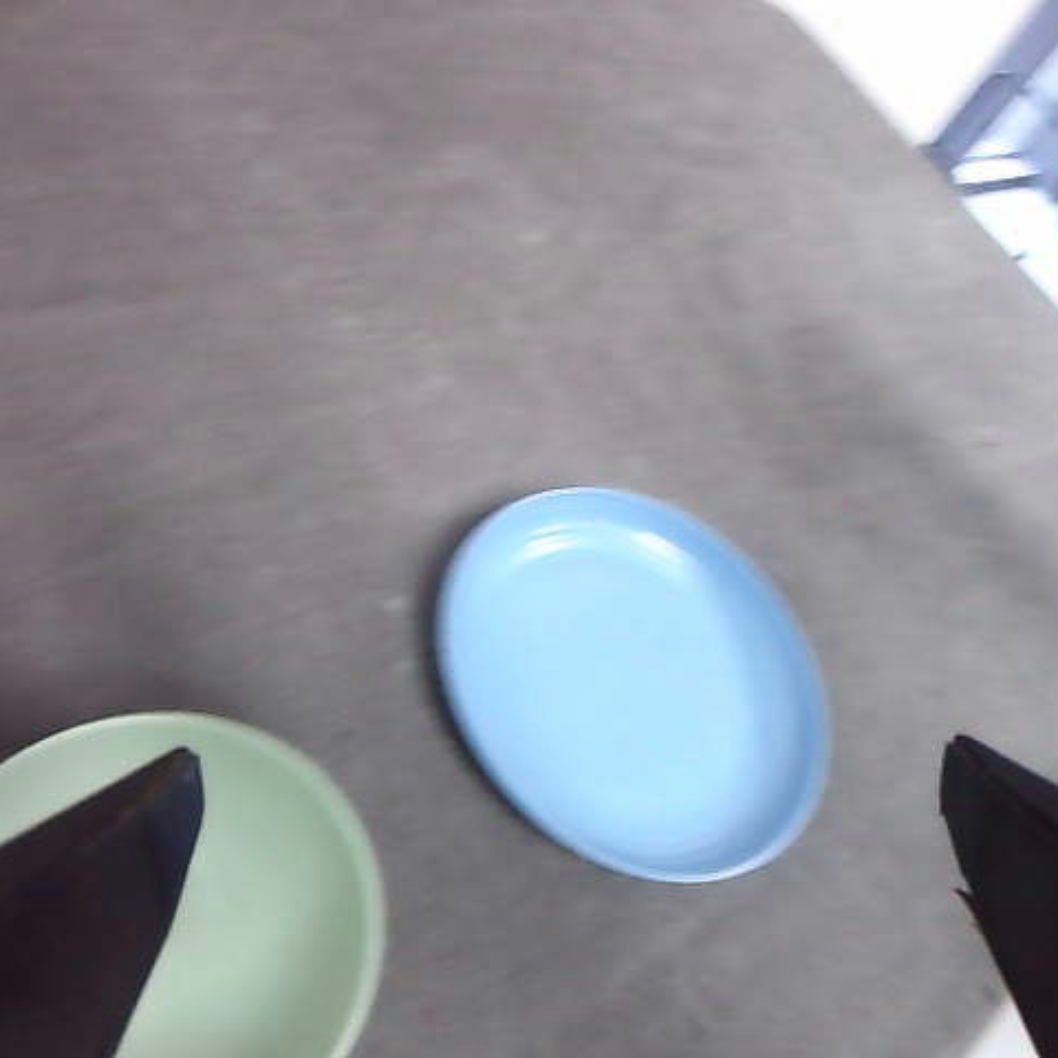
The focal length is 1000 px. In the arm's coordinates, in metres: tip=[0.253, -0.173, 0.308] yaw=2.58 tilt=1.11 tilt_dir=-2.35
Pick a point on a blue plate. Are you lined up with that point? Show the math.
Blue plate: pixel (631, 677)
Going straight down, the gripper lands: below the image
Offset right in the image ≈ 0.142 m
Offset up in the image ≈ 0.205 m
Image right, in the arm's axes = (cos(yaw), sin(yaw)) = (cos(2.58), sin(2.58)) = (-0.846, 0.533)
Image up, in the arm's axes = (-sin(yaw), cos(yaw)) = (-0.533, -0.846)
Move = offset right · image right + offset up · image up = 0.142 · (-0.846, 0.533) + 0.205 · (-0.533, -0.846) = (-0.229, -0.098) m
Goal = tip + move = (0.253, -0.173) + (-0.229, -0.098) = (0.024, -0.271) m
Distance to move = √((-0.229)² + (-0.098)²) = 0.249 m
Lined up (within 0.02 m)? 0.249 ≥ 0.02, so no
